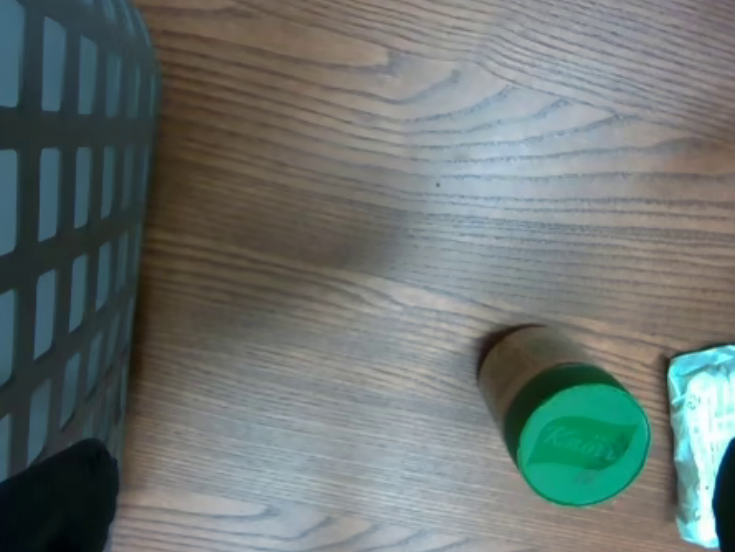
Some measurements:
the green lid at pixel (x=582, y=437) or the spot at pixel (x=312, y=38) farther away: the spot at pixel (x=312, y=38)
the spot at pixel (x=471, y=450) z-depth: 34 cm
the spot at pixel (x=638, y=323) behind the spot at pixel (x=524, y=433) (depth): 8 cm
